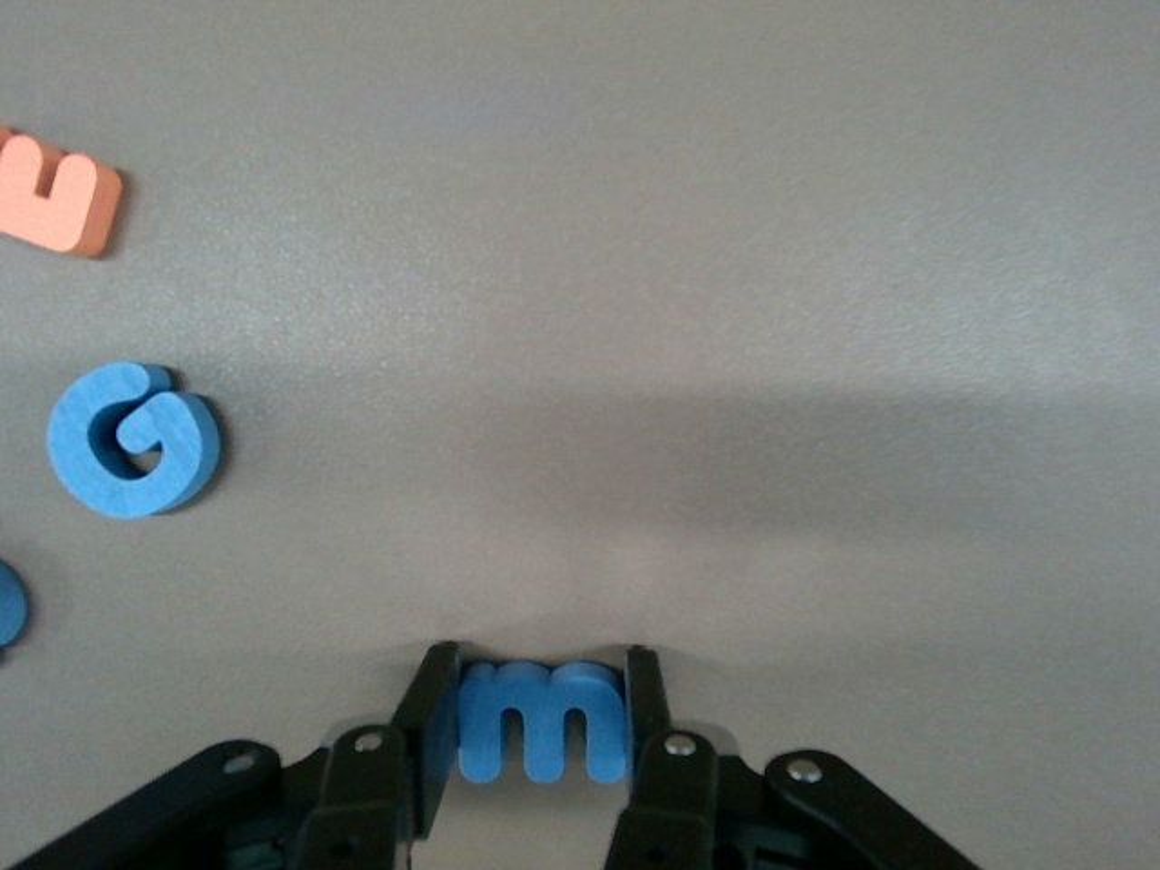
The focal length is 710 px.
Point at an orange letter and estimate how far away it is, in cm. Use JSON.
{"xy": [58, 200], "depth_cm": 14.0}
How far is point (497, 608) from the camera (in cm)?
15.7
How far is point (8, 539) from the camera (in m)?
0.155
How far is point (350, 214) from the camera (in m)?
0.148
